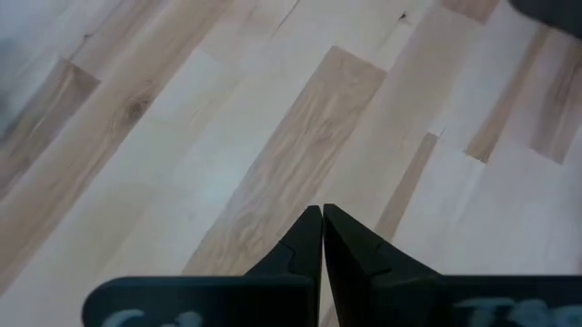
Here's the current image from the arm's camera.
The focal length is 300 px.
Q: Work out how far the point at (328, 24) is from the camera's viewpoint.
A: approximately 22.4 centimeters
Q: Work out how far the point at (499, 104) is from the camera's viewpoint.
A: approximately 20.6 centimeters
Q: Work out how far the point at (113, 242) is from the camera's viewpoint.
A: approximately 19.0 centimeters
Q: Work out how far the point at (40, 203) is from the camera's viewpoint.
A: approximately 19.7 centimeters
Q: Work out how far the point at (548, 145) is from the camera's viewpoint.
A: approximately 19.8 centimeters
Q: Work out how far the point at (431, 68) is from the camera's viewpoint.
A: approximately 21.3 centimeters
